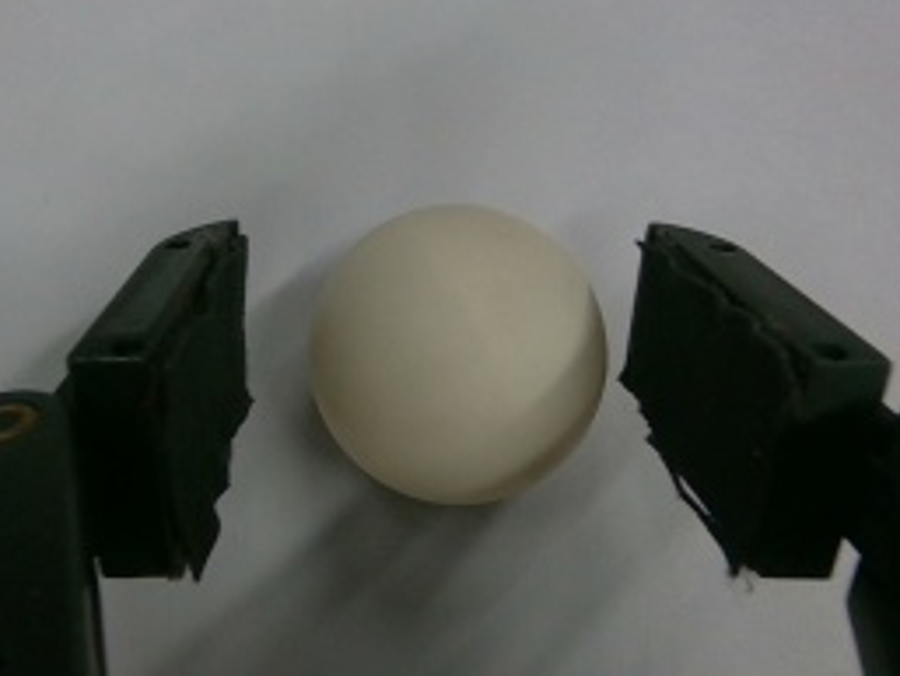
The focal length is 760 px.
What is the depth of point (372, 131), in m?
0.140
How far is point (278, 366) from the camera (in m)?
0.124
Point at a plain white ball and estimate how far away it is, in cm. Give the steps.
Location: (457, 341)
Opposite edges: (458, 208), (458, 502)
Size in pixels = 502 - 208 = 294 px
Actual size ≈ 3.4 cm
Depth = focal length · actual size / size in pixels = 760 · 3.4 / 294 = 8.8 cm
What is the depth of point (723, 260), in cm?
8.5
